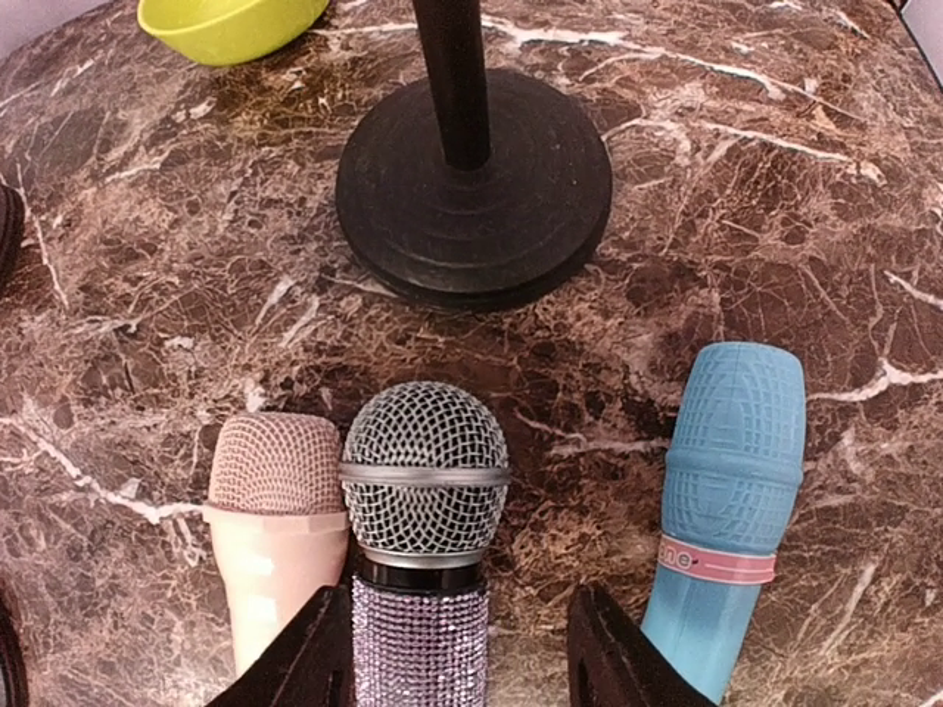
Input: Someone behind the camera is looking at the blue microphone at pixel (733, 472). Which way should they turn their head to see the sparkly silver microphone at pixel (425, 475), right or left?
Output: Left
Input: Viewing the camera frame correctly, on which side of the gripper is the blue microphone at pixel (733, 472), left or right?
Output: Right
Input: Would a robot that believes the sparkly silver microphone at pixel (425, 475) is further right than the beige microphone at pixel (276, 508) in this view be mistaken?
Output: No
